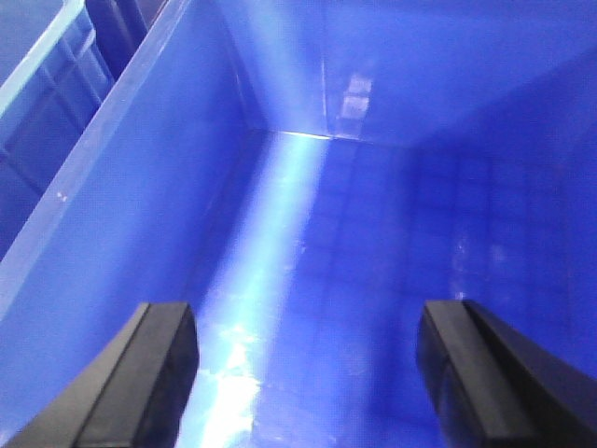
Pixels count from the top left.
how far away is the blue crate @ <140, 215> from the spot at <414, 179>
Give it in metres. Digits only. 0.252
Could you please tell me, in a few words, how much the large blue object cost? Can't tell from the photo.
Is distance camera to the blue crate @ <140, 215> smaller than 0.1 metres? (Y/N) N
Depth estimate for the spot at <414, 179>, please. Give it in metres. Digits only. 0.438
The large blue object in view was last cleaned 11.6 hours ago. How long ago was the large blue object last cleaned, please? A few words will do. 11.6 hours ago
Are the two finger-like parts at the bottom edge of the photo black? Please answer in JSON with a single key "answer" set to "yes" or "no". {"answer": "yes"}
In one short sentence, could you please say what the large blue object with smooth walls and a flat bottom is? It looks like an empty blue bin or crate.
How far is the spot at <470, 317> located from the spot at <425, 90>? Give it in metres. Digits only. 0.328
